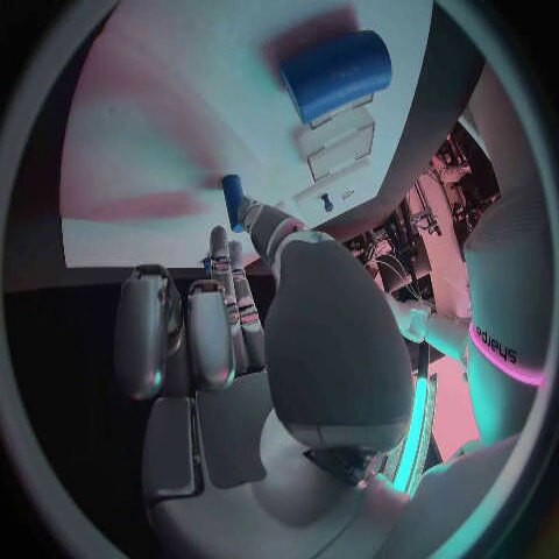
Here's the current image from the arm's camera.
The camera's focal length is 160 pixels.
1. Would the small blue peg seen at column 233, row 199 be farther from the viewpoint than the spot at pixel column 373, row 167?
no
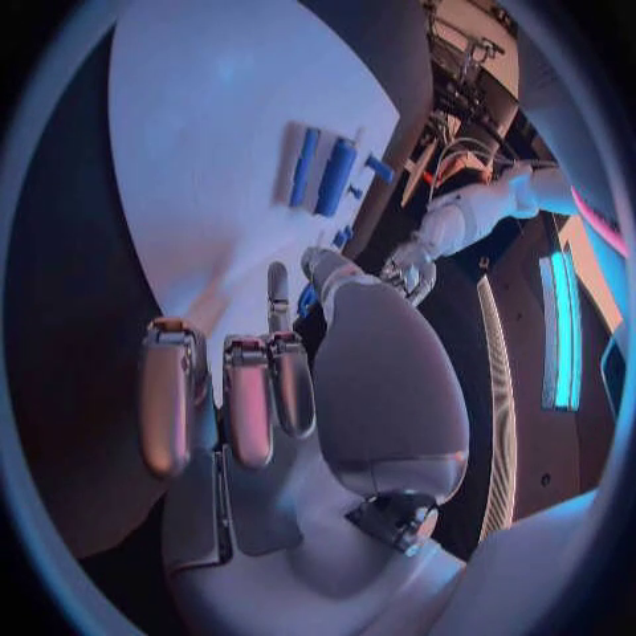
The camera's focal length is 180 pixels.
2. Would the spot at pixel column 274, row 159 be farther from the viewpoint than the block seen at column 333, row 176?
no
